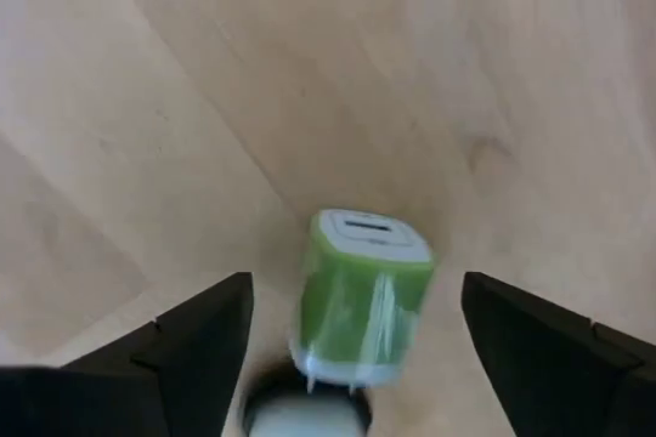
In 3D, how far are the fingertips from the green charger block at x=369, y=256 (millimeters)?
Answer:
21 millimeters
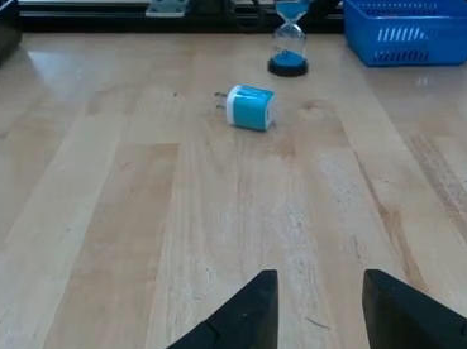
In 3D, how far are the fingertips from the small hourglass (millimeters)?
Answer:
388 millimeters
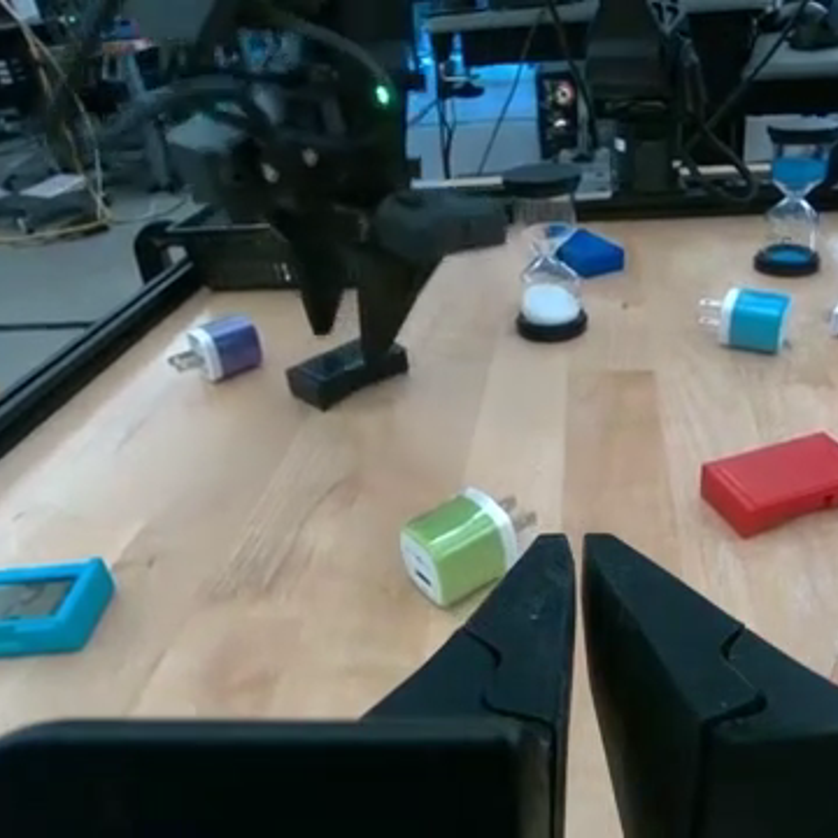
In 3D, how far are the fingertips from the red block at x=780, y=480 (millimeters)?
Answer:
222 millimeters
